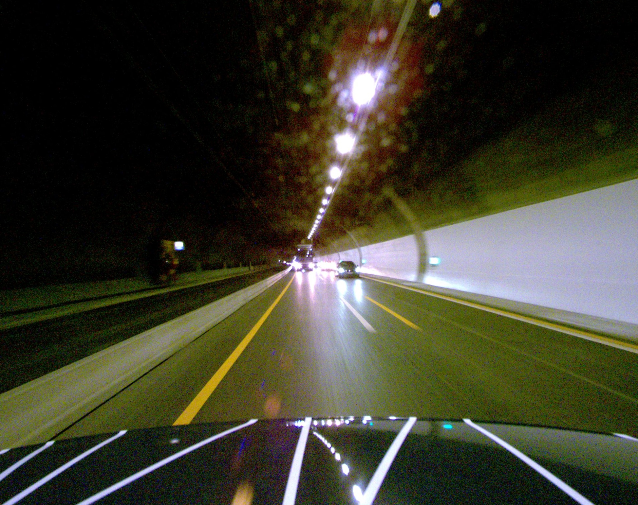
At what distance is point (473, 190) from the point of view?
1163 centimetres

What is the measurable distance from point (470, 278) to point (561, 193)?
5.73m

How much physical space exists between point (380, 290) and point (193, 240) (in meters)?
17.1

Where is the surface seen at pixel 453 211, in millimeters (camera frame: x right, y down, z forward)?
(5839, -1763, 13764)

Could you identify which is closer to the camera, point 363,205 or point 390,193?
point 390,193

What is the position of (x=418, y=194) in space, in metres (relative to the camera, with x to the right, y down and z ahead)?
(4.92, -2.88, 15.62)

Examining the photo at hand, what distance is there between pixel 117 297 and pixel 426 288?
15226mm

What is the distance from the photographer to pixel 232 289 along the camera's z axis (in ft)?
62.5

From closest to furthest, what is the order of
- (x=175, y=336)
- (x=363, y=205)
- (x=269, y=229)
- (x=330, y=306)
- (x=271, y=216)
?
(x=175, y=336), (x=330, y=306), (x=363, y=205), (x=271, y=216), (x=269, y=229)

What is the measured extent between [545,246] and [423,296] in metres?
4.90

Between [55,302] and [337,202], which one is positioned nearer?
[55,302]

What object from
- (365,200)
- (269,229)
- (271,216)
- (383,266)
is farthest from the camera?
(269,229)

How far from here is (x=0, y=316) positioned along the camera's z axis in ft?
30.1

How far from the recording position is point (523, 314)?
8.51m

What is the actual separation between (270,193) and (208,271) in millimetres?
9863

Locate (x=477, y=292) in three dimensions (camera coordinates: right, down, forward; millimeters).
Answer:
(6310, 1581, 12515)

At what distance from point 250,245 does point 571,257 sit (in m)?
46.6

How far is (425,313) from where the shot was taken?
9.14m

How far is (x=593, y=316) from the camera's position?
747 centimetres

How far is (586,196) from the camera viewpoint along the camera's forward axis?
7.64 metres

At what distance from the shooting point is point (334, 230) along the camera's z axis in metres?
46.1

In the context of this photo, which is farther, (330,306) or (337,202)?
(337,202)

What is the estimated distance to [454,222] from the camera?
46.6 feet
